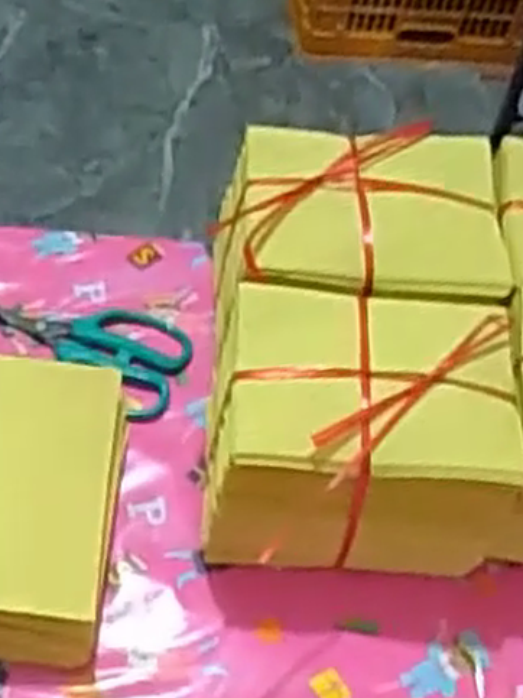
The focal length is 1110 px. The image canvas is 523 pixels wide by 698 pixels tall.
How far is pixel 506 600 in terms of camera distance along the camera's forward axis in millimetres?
685

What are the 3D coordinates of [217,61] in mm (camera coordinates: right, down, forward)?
(-78, -495, 1926)

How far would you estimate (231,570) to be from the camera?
2.212ft

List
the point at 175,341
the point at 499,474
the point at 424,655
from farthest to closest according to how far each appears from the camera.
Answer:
the point at 175,341 → the point at 424,655 → the point at 499,474

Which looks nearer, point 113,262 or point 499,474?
point 499,474

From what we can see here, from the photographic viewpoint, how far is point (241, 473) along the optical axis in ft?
1.967

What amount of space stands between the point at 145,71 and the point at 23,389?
139.9 centimetres

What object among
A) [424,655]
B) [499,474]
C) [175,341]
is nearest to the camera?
[499,474]

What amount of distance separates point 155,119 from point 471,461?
136.9 centimetres

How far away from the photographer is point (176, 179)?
187.8 centimetres

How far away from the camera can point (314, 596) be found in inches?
26.37

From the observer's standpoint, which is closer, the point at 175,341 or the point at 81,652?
the point at 81,652

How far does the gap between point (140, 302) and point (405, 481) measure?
0.261m

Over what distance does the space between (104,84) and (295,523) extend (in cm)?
144.3

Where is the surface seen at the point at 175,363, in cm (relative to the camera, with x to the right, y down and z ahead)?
(-5.8, 1.0, 74.8)

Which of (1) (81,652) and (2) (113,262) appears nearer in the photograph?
(1) (81,652)

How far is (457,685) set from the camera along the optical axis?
65.2 centimetres

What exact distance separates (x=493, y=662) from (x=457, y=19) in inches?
56.44

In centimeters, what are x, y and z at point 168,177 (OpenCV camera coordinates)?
(-15.9, -29.0, 187.7)

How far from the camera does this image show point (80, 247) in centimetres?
79.8

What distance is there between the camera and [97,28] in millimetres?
2009

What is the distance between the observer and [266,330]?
0.624 meters

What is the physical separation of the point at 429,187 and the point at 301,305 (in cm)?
12.2
